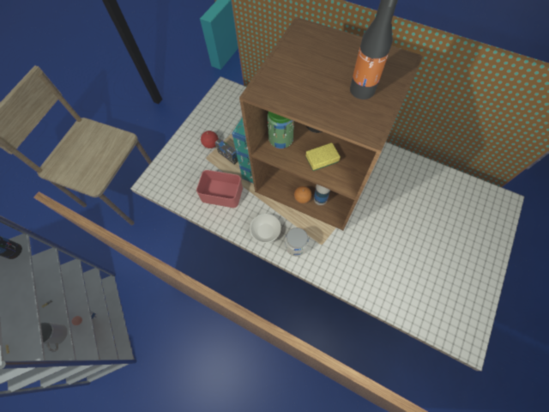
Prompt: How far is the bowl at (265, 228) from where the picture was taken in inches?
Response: 45.6 inches.

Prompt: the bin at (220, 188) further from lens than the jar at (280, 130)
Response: Yep.

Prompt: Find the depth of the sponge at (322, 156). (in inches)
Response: 37.6 inches.

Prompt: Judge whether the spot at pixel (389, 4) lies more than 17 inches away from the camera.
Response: Yep.

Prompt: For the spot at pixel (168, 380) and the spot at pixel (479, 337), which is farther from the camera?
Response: The spot at pixel (168, 380).

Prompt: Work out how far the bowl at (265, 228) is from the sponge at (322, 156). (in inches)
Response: 13.8 inches.

